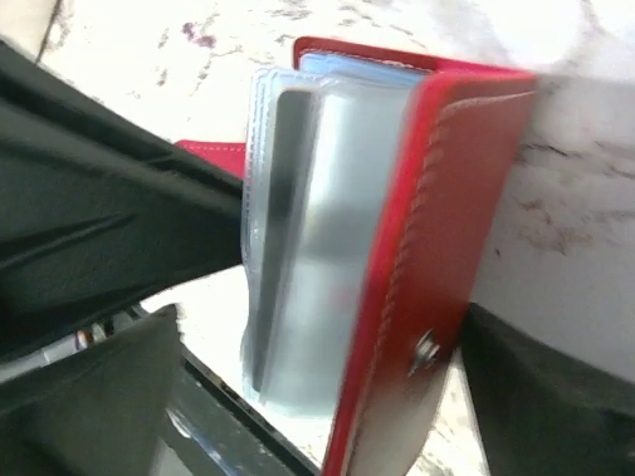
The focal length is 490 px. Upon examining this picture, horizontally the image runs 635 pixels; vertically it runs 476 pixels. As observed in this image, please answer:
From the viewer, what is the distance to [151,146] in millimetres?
128

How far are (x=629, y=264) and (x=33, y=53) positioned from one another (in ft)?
1.298

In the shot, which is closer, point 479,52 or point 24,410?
point 24,410

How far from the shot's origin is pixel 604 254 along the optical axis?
0.119 m

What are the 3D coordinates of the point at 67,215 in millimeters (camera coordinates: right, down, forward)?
(-56, -5, 113)

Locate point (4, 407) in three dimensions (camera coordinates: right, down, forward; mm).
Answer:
(-48, 26, 76)

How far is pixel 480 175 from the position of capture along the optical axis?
0.106 m

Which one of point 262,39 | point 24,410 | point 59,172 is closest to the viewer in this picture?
point 24,410

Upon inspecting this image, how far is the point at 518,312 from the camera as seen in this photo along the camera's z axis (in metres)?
0.143

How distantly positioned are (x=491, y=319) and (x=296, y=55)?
0.112 metres

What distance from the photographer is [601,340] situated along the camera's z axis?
12.7 centimetres

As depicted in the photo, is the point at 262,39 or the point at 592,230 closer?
the point at 592,230

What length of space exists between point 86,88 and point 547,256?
0.307 m

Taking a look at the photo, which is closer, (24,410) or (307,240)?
(24,410)

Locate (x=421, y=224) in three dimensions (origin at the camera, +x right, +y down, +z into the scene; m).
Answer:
(0.018, -0.002, 0.083)

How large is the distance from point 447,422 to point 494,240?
7.9 cm

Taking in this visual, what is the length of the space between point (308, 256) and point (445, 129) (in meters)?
0.046

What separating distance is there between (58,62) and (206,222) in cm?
29.5

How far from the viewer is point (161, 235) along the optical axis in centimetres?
12.2

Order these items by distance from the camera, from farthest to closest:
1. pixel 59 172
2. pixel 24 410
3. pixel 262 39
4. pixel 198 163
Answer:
1. pixel 262 39
2. pixel 198 163
3. pixel 59 172
4. pixel 24 410

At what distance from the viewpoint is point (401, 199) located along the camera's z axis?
75mm

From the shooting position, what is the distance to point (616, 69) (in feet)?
0.345

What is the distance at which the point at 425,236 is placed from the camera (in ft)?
0.287
